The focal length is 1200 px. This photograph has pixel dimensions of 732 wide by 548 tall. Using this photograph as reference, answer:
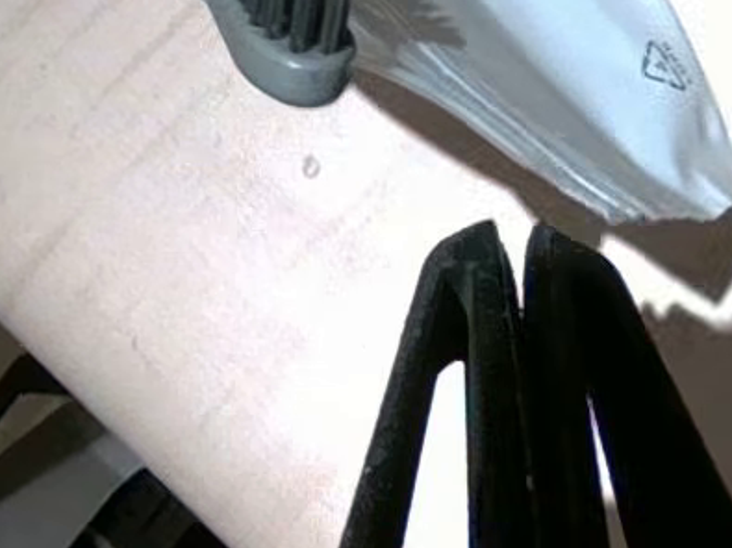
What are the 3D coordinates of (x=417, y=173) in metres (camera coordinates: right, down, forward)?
(0.012, -0.023, 0.280)

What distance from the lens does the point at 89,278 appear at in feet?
1.010

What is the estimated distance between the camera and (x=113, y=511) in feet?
2.980

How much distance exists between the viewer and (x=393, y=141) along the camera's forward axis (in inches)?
11.12

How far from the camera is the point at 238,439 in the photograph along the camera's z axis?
29.1cm

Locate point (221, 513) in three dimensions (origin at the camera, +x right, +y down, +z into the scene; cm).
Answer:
(-3.6, 5.9, 29.7)

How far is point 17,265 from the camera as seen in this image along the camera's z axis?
317 millimetres

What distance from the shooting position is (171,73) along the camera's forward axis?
0.303m

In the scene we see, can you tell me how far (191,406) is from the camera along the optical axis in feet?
0.973

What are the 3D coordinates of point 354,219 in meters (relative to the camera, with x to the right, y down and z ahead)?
(-0.002, -0.013, 0.285)

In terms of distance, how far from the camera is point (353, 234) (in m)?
0.284

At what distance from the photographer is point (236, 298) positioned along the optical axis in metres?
0.293
